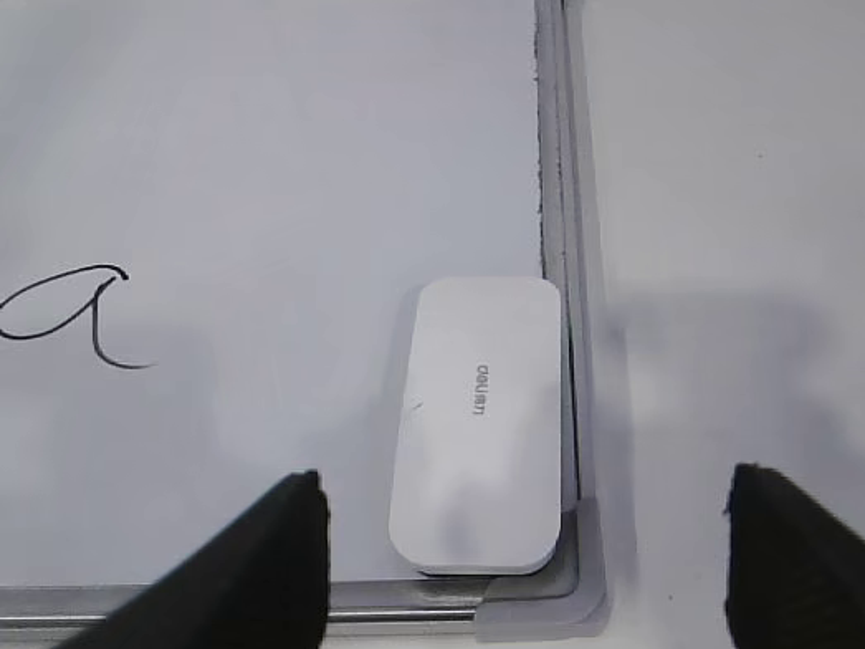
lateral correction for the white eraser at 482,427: left
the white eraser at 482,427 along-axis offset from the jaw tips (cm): 16.6
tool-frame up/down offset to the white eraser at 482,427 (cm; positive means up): -7.9
